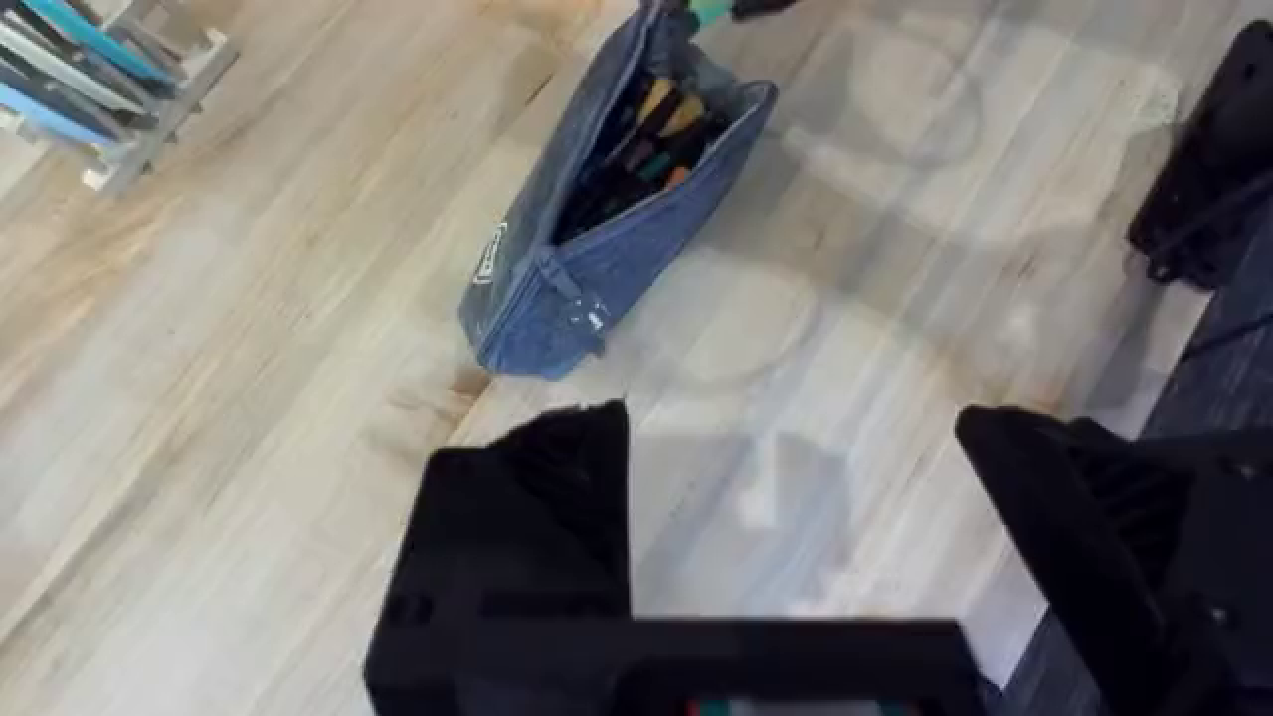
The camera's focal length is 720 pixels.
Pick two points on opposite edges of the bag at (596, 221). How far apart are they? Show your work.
True size ≈ 23.4 cm
Endpoints: (497, 370), (705, 59)
Apparent size = √((705 - 497)² + (370 - 59)²) = 374 px
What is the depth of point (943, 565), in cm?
44.2
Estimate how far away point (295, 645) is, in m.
0.414
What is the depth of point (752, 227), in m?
0.474
